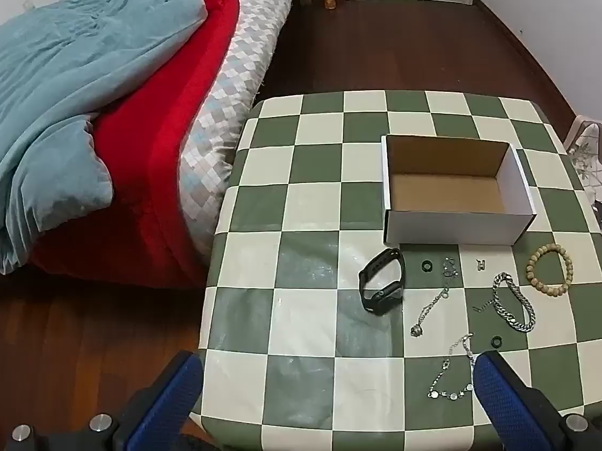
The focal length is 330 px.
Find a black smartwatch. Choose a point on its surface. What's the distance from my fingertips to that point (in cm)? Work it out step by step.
Where the fingertips would meet: pixel (335, 342), depth ≈ 13.1 cm
Black smartwatch: pixel (382, 300), depth ≈ 33.5 cm
Ahead = object depth - fingertip depth = 33.5 - 13.1 = 20.4 cm
Right of the fingertips ≈ 4.8 cm
Down from the fingertips ≈ 1.1 cm
Distance = sqrt(ahead^2 + right^2 + down^2) = sqrt(20.4^2 + 4.8^2 + 1.1^2) = 21.0 cm
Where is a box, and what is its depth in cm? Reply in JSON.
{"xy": [448, 188], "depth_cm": 42.7}
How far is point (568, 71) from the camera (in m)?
0.967
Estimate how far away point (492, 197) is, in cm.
41.5
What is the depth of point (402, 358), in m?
0.333
